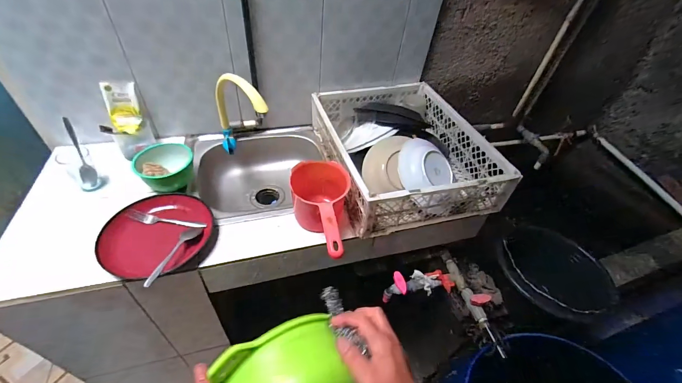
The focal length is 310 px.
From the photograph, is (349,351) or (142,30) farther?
(142,30)

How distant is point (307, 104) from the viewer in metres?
1.001

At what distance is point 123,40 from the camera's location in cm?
74.0

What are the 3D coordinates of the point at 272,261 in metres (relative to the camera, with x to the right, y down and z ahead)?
(-0.157, 0.160, 0.715)

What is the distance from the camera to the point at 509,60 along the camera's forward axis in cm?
110.1

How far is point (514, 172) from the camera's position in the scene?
0.743 metres

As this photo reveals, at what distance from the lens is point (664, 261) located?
3.506ft

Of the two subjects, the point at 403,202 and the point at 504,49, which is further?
the point at 504,49

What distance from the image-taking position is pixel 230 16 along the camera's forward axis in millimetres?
765

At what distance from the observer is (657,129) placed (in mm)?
1320

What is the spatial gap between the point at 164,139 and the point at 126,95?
0.159 meters

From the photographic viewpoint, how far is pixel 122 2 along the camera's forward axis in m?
0.691

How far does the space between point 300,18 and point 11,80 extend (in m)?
0.699

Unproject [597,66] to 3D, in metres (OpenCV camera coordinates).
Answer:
(1.097, -0.536, 1.325)

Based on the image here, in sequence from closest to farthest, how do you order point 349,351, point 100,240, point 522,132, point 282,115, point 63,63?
1. point 349,351
2. point 100,240
3. point 63,63
4. point 282,115
5. point 522,132

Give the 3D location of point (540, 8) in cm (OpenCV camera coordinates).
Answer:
(63.0, -57.8, 97.9)

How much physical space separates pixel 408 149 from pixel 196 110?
63.4 cm

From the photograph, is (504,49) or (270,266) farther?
(504,49)

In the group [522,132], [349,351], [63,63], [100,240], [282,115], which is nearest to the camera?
[349,351]

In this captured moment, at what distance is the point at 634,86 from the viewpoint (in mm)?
1318

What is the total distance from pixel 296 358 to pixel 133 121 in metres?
0.787

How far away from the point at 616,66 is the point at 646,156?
1.436 ft

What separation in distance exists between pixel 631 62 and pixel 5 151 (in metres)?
2.767
